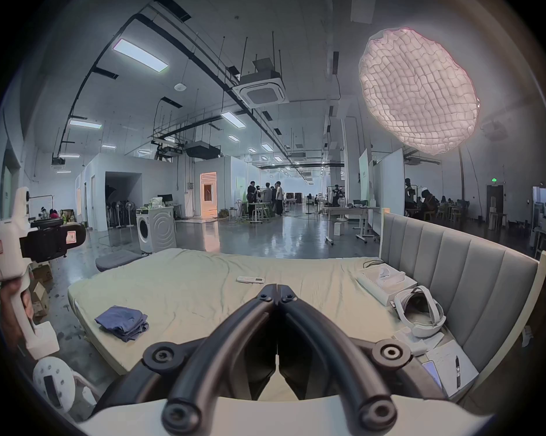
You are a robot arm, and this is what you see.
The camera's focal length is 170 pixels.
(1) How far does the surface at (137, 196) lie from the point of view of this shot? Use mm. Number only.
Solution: 5468
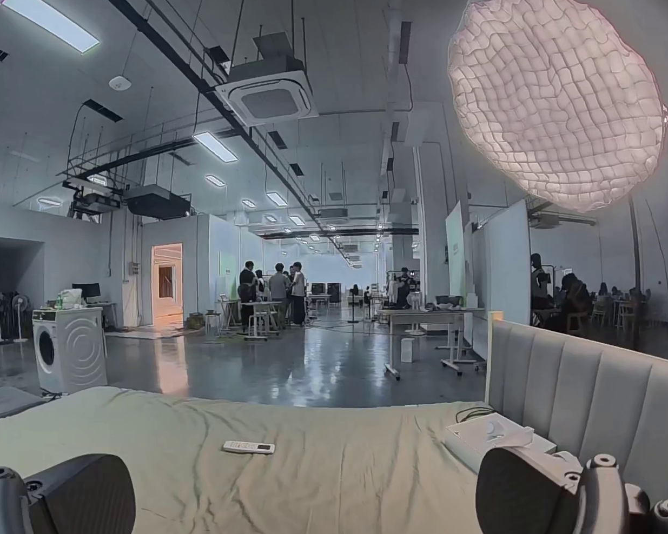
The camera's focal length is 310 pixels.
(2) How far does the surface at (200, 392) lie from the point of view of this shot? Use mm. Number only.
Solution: 2667
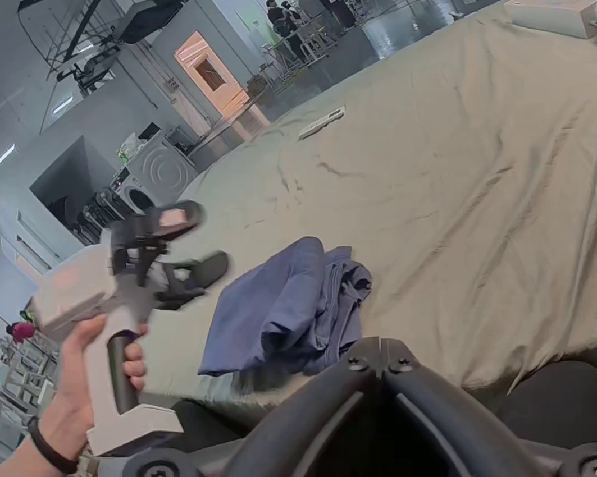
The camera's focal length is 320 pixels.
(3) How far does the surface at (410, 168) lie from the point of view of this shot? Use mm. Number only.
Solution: 464
